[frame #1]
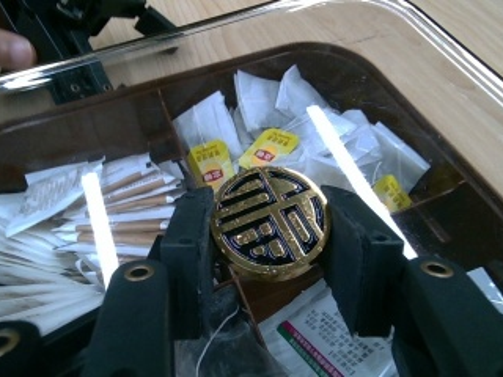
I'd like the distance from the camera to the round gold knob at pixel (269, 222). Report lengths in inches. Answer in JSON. {"estimate_in": 3.6}
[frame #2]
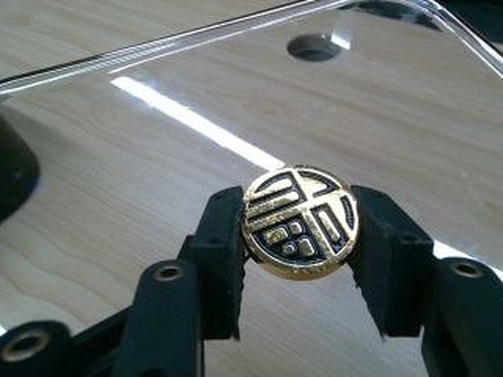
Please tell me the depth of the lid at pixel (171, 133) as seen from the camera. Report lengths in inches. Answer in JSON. {"estimate_in": 10.1}
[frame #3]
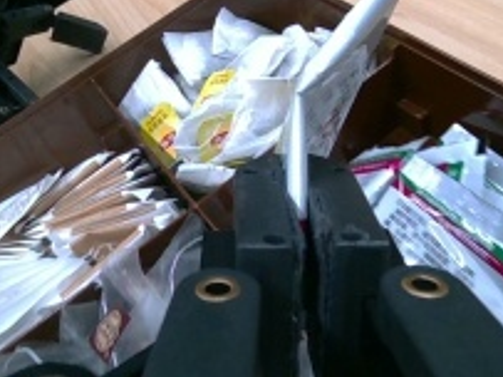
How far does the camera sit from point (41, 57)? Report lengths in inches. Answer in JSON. {"estimate_in": 17.9}
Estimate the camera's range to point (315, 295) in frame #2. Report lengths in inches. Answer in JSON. {"estimate_in": 6.8}
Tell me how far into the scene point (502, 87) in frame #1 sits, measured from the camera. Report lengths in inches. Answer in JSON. {"estimate_in": 11.7}
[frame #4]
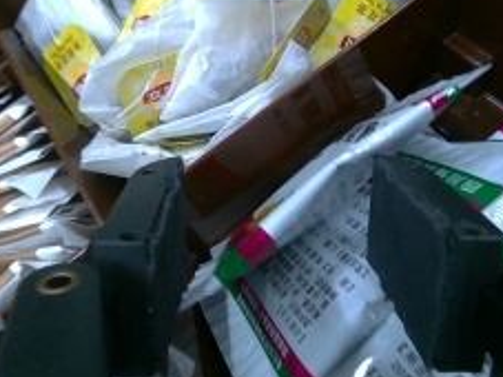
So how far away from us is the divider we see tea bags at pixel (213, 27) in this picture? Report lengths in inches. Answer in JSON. {"estimate_in": 5.6}
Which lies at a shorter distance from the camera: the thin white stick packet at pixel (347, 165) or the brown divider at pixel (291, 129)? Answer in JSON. {"estimate": "thin white stick packet"}
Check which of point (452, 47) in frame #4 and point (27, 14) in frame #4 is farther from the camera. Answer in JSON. {"estimate": "point (27, 14) in frame #4"}
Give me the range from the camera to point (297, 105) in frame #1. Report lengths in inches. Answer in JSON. {"estimate_in": 8.6}
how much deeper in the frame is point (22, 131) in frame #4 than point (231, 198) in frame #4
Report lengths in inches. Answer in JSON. {"estimate_in": 0.9}
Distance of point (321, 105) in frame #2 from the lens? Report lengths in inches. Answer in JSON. {"estimate_in": 10.4}
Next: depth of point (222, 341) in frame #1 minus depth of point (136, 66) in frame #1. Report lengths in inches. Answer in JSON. {"estimate_in": -6.9}
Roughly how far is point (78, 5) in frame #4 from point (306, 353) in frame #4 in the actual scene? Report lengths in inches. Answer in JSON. {"estimate_in": 5.6}
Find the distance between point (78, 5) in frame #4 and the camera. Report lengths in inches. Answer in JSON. {"estimate_in": 6.7}
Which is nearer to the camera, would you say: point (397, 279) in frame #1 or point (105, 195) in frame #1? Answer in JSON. {"estimate": "point (397, 279) in frame #1"}
